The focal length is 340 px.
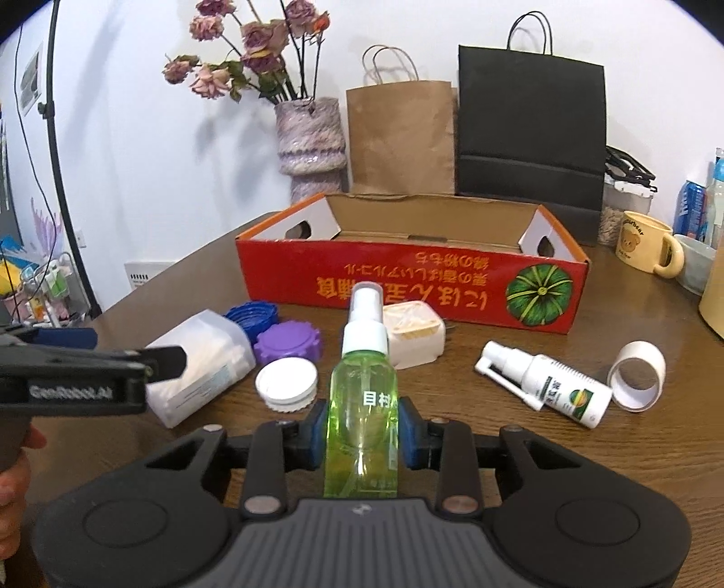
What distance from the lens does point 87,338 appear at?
0.190 m

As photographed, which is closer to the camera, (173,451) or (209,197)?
(173,451)

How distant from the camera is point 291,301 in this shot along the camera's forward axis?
1.110 feet

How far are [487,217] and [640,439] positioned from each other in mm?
364

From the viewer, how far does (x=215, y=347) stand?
0.726 ft

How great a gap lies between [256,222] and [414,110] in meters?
0.397

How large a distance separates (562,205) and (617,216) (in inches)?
4.57

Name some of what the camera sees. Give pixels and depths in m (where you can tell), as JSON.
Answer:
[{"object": "open red cardboard box", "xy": [407, 290], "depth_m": 0.292}, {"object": "white spray bottle", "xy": [552, 385], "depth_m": 0.189}, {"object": "white tape ring", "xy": [638, 376]}, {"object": "yellow mug", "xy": [647, 249], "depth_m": 0.371}, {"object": "green spray bottle", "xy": [362, 403], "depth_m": 0.129}]

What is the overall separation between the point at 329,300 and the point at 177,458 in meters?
0.258

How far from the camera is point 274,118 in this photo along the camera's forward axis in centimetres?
64.7

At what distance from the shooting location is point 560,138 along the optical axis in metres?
0.409

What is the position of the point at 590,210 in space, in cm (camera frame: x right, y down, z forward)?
(38.3, -19.6, 44.8)

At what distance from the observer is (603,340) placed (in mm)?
259

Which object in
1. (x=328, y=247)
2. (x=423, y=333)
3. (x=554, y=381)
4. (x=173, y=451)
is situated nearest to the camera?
(x=173, y=451)

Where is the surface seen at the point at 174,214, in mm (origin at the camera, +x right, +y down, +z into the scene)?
(-583, -348, 879)

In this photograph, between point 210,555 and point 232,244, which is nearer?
point 210,555

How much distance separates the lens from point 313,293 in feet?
1.061

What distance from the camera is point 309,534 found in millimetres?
48
